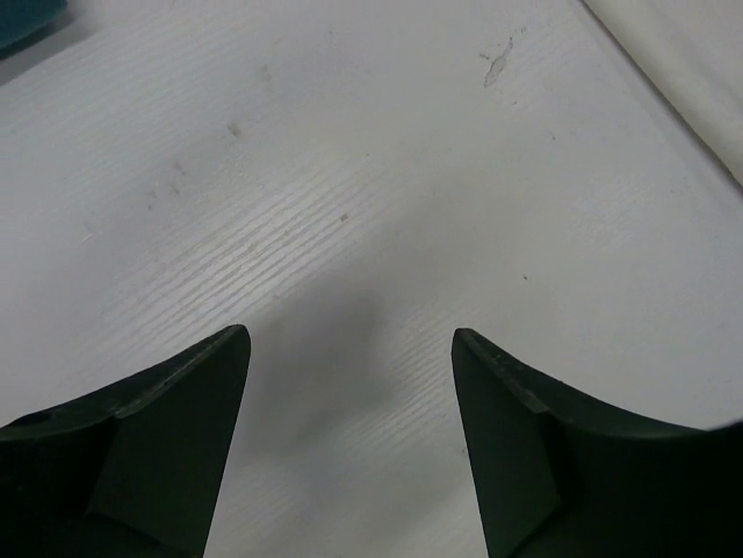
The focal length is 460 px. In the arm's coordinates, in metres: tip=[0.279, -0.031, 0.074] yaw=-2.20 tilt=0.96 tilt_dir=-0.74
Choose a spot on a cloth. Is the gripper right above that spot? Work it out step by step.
Cloth: at (685, 43)
Spot straight below the gripper: (335, 332)
Error right in the picture ≈ 0.179 m
Error up in the picture ≈ 0.148 m
Picture right, in the arm's axes = (cos(yaw), sin(yaw)) = (cos(-2.20), sin(-2.20)) = (-0.589, -0.808)
Picture up, in the arm's axes = (-sin(yaw), cos(yaw)) = (0.808, -0.589)
Move = error right × picture right + error up × picture up = 0.179 × (-0.589, -0.808) + 0.148 × (0.808, -0.589) = (0.014, -0.232) m
New position = tip + move = (0.279, -0.031) + (0.014, -0.232) = (0.293, -0.263) m
Distance to move = √(0.014² + (-0.232)²) = 0.232 m
Lined up (within 0.02 m)? 0.232 ≥ 0.02, so no
